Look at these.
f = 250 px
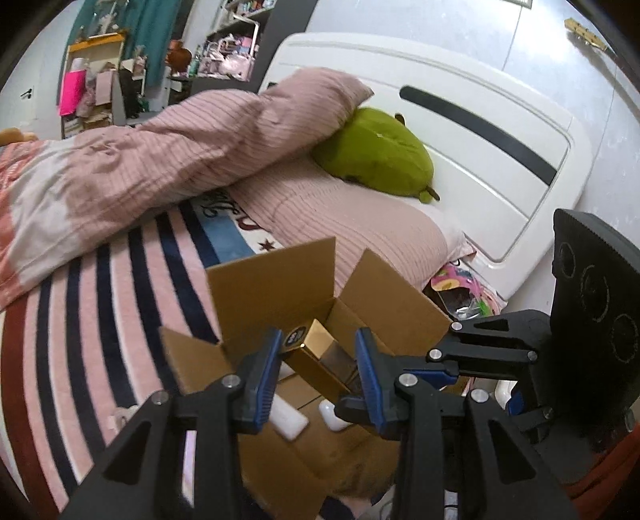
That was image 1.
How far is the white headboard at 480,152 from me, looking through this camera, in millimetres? 493
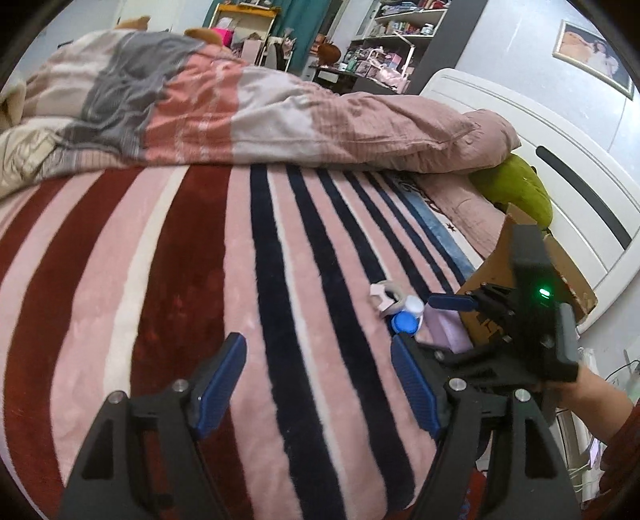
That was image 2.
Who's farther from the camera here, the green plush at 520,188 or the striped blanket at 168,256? green plush
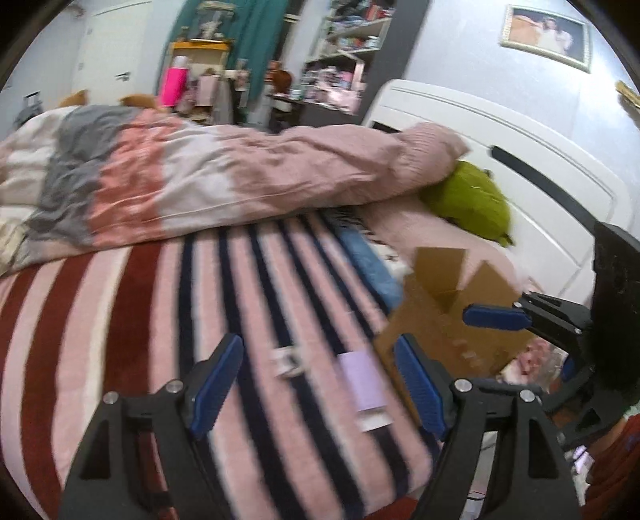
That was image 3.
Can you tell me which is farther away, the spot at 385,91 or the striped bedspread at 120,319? spot at 385,91
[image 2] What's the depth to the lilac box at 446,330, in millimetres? 244
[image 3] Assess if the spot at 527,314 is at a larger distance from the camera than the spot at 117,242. No.
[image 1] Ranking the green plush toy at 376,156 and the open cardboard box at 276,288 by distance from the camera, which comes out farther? green plush toy
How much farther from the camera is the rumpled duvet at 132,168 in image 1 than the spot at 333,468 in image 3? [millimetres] 105
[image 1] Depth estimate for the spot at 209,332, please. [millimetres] 302
